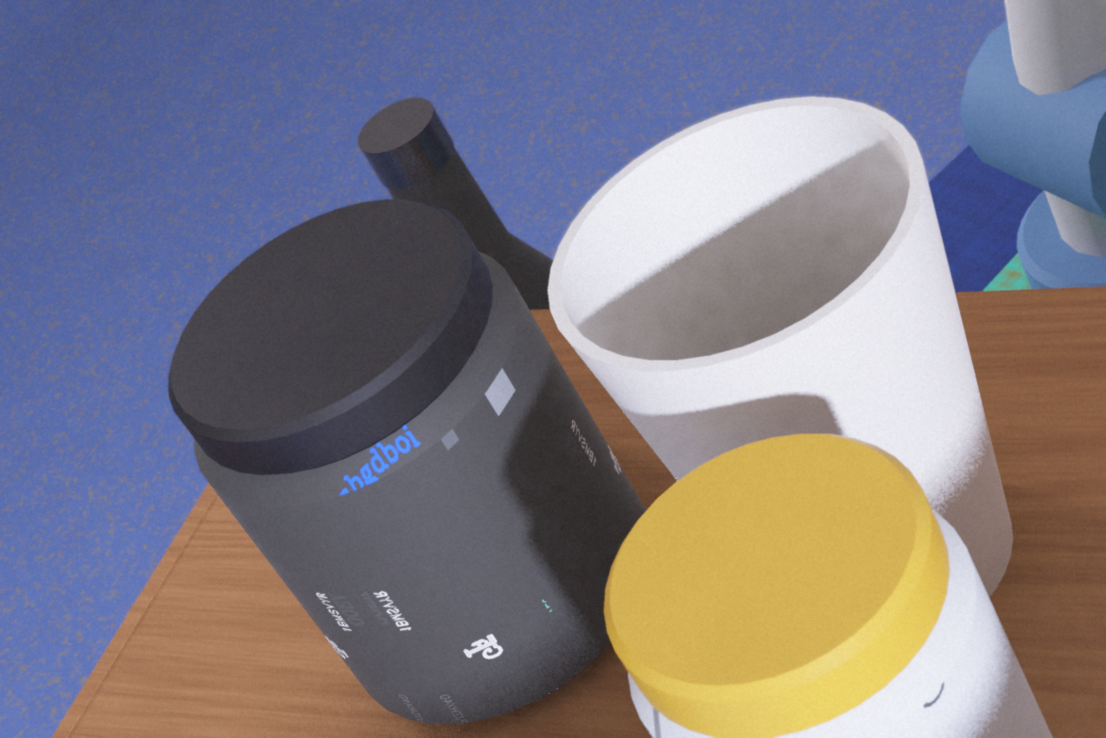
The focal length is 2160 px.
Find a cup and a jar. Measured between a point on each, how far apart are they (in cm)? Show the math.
Cup: pixel (760, 265), depth ≈ 50.4 cm
Jar: pixel (408, 458), depth ≈ 47.8 cm
Gap across the image ≈ 9.2 cm
Depth gap = 50.4 − 47.8 = 2.6 cm
Distance = √(gap across the image² + depth gap²) = √(9.2² + 2.6²) = 9.6 cm
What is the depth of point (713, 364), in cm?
42.5
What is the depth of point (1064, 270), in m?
0.968
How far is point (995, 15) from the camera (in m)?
2.556
